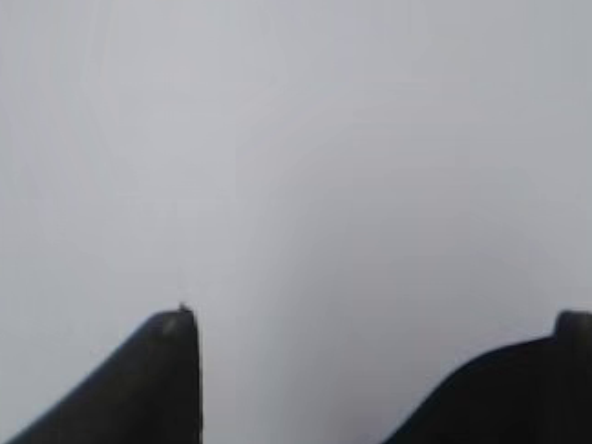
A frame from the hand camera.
(1) For this image, determine the depth of the point at 68,74. I need it in meters. Just the number.
Solution: 0.308
(2) For this image, determine the depth of the point at 512,189. I need it in meters. Just the number.
Solution: 0.304
(3) For this image, determine the depth of the point at 137,337. I need it in meters. Just the number.
Solution: 0.112
(4) For this image, determine the depth of the point at 251,139. I need it in meters. Just the number.
Solution: 0.306
(5) For this image, determine the depth of the point at 189,75. I need it in meters. Just the number.
Solution: 0.307
(6) For this image, determine the depth of the point at 335,141. I need it in meters. Just the number.
Solution: 0.306
(7) How far is the point at 249,154 from where the picture was taken? I need it in meters. Just the number.
Solution: 0.306
